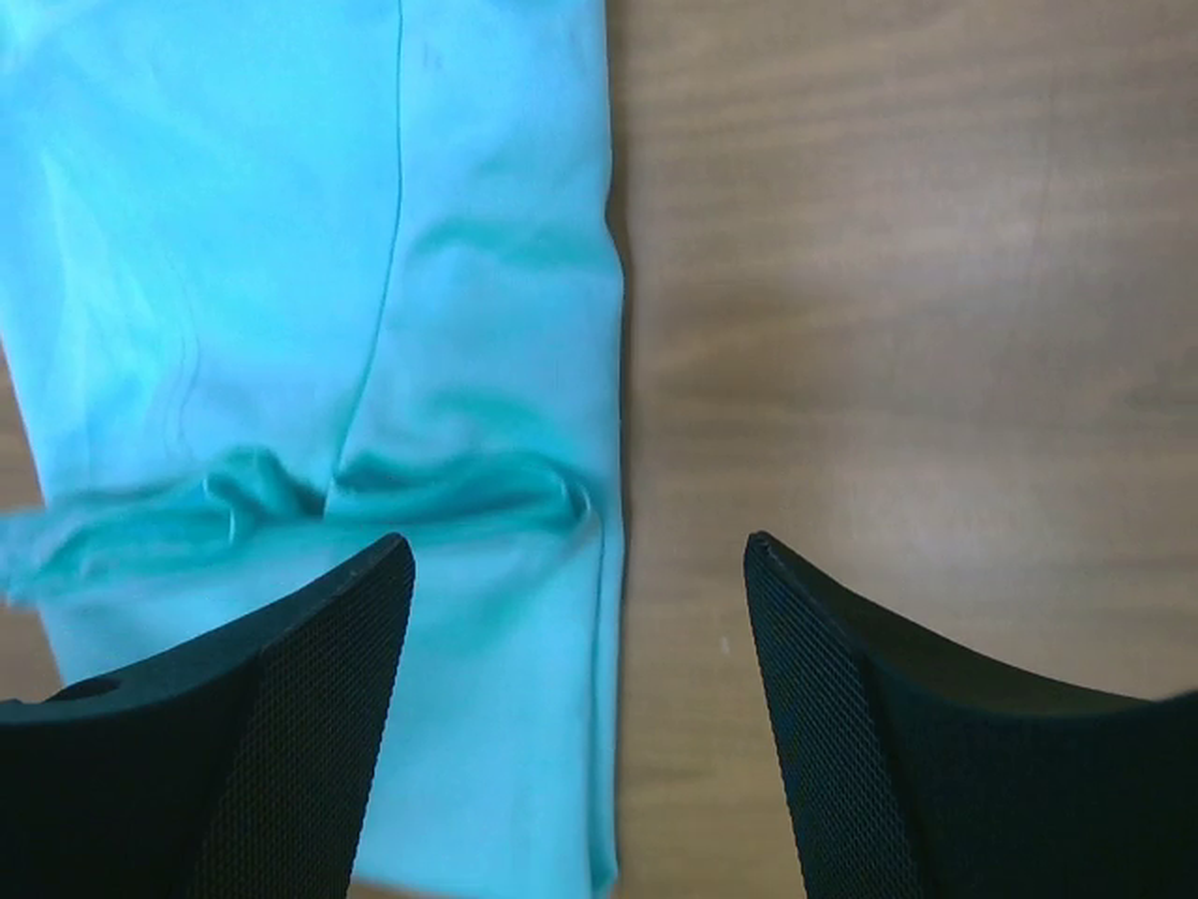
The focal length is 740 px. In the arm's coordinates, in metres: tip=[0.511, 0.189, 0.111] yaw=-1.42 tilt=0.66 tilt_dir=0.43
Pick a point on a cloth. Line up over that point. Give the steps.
Cloth: at (309, 270)
Spot straight below the gripper: (644, 445)
Offset right in the picture ≈ -0.111 m
Offset up in the picture ≈ 0.057 m
Picture right, in the arm's axes = (cos(yaw), sin(yaw)) = (cos(-1.42), sin(-1.42)) = (0.150, -0.989)
Picture up, in the arm's axes = (-sin(yaw), cos(yaw)) = (0.989, 0.150)
Move = offset right × picture right + offset up × picture up = -0.111 × (0.150, -0.989) + 0.057 × (0.989, 0.150) = (0.040, 0.118) m
Target = tip + move = (0.511, 0.189) + (0.040, 0.118) = (0.551, 0.307) m
Length of the move = √(0.040² + 0.118²) = 0.125 m
Lined up before the move (within 0.02 m)? 0.125 ≥ 0.02, so no
